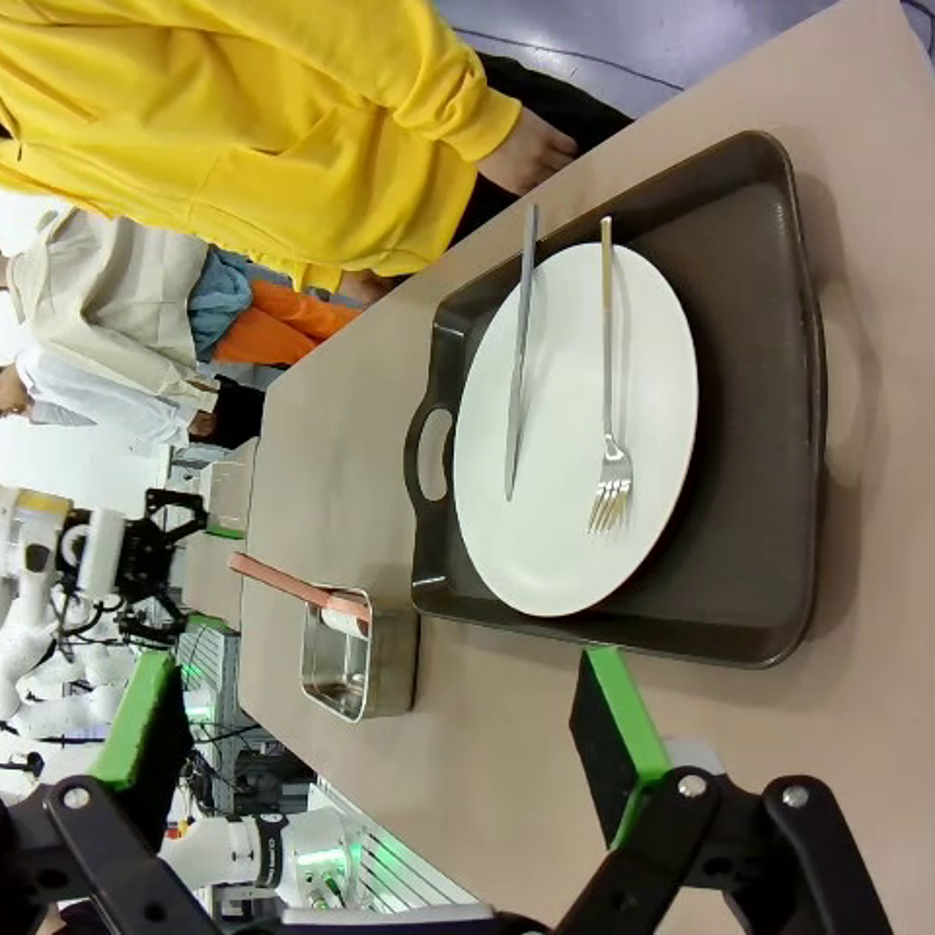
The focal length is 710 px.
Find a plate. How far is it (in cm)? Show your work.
Pixel: (534, 550)
Edges: (545, 614), (599, 288)
Apparent span = √((599 − 545)² + (614 − 288)²) = 330 px
True span ≈ 22.6 cm
Distance = focal length × true span / apparent span = 710 × 22.6 / 330 = 48.6 cm
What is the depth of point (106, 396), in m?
1.917
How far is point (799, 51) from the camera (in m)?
0.330
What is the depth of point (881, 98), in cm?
28.0
